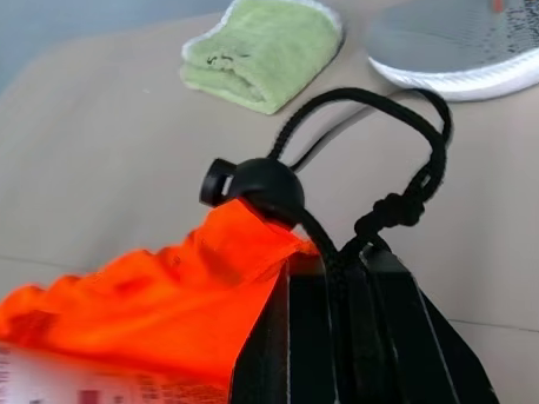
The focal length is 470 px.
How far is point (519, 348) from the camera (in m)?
0.244
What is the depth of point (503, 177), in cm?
31.0
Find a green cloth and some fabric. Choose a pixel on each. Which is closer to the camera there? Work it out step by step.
Green cloth: at (273, 41), depth ≈ 43.9 cm
Fabric: at (173, 310), depth ≈ 12.2 cm
Depths: 12.2 < 43.9
Closer: fabric
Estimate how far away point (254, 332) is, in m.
0.071
